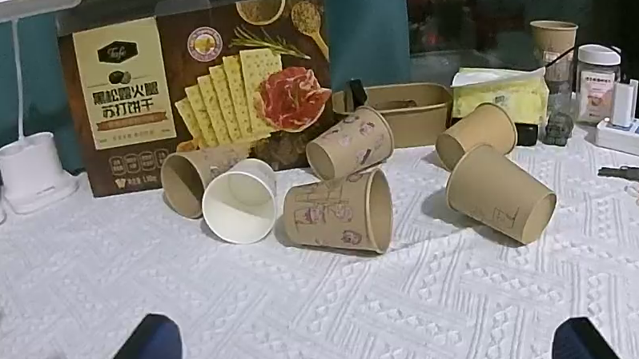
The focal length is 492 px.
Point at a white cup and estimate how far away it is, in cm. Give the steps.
Pixel: (241, 199)
Edges: (202, 206), (277, 200)
Apparent span = √((277 - 202)² + (206 - 200)²) = 75 px
Actual span ≈ 7.4 cm
Depth = focal length · actual span / apparent span = 492 · 7.4 / 75 = 48.5 cm
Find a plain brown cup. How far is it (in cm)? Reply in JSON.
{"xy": [501, 195], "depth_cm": 41.4}
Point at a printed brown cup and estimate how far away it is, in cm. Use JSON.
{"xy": [339, 211], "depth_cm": 41.0}
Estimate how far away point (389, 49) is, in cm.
69.2
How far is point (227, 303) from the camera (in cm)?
38.2
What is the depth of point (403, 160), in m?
0.617
